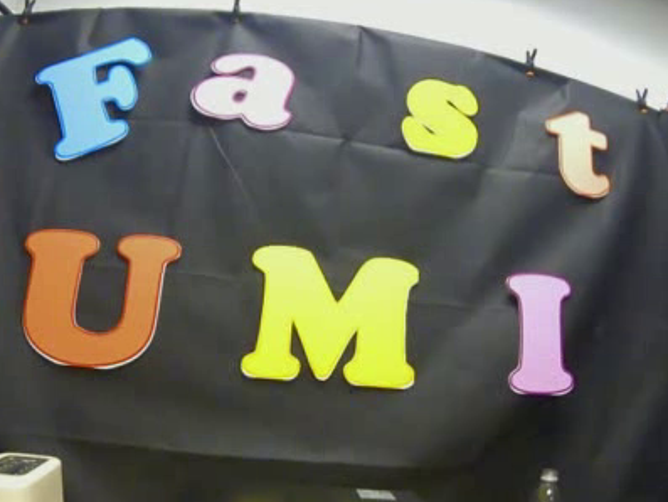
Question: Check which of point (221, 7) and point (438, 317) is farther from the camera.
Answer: point (221, 7)

